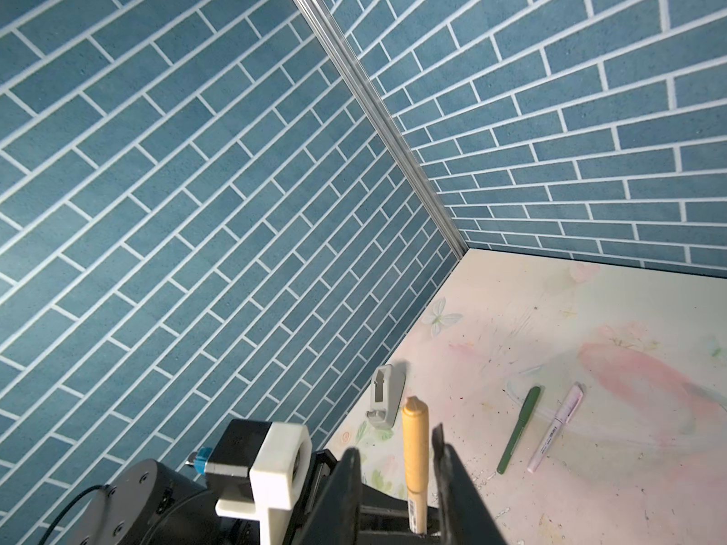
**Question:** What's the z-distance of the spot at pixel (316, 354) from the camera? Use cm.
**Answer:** 73 cm

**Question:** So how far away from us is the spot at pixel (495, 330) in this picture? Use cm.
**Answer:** 61 cm

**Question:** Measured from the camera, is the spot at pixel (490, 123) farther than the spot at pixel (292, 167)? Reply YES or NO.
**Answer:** NO

